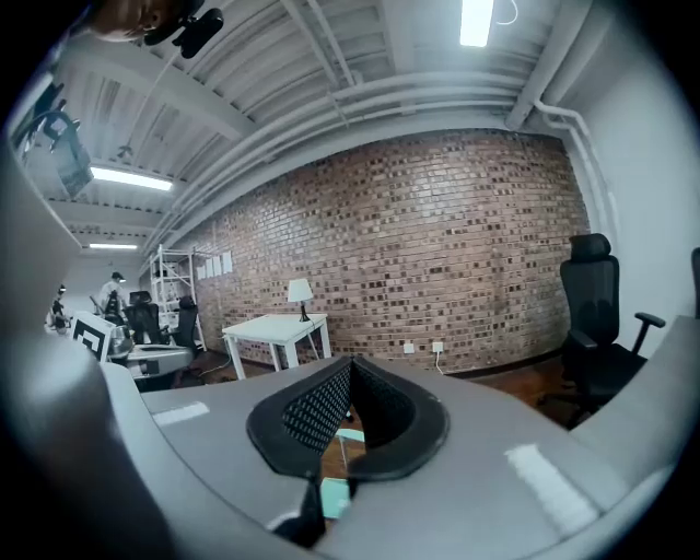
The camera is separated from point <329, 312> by 1.55 m.
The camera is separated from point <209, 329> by 2.25 m.
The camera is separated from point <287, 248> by 1.66 m.
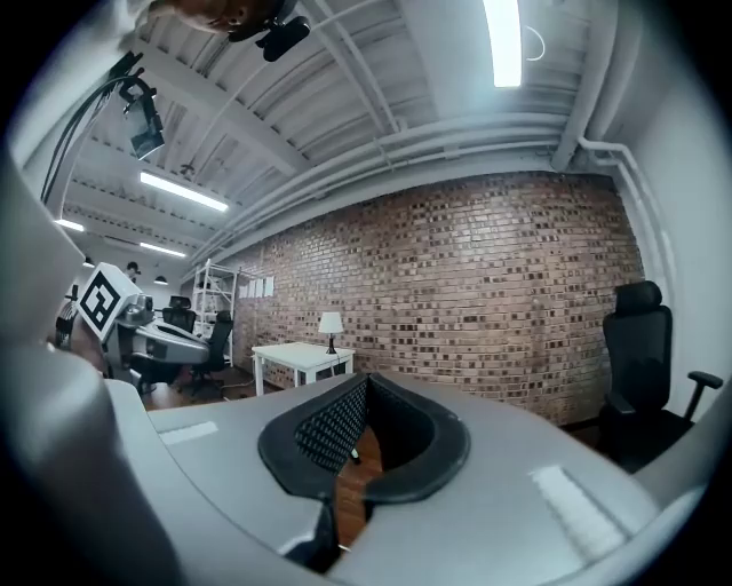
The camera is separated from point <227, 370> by 2.36 m.
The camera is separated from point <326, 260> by 1.91 m.
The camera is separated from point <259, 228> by 2.76 m.
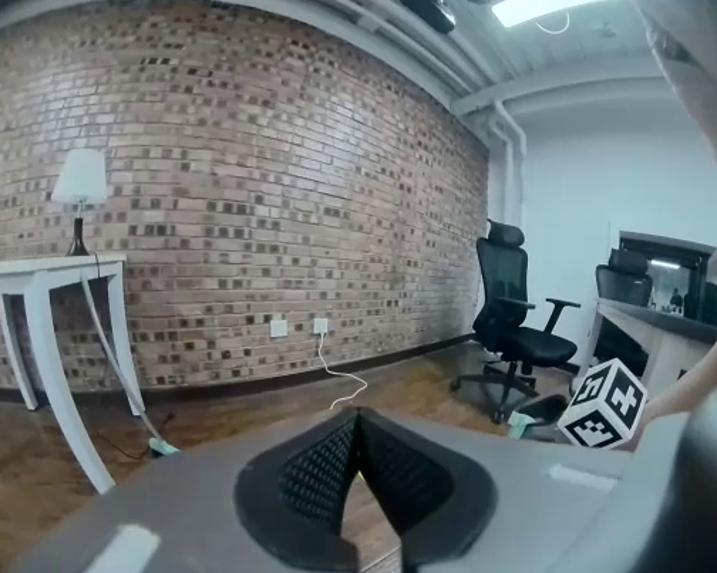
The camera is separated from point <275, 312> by 1.08 m.
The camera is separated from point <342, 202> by 1.22 m.
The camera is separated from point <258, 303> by 1.03 m.
